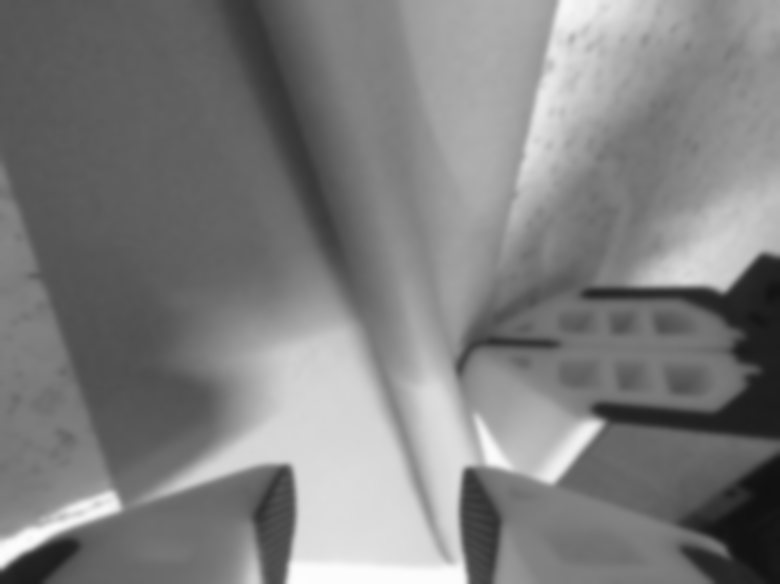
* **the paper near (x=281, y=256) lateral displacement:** 17 mm left.
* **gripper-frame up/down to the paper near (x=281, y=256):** 40 mm up.
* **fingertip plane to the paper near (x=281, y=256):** 15 mm.
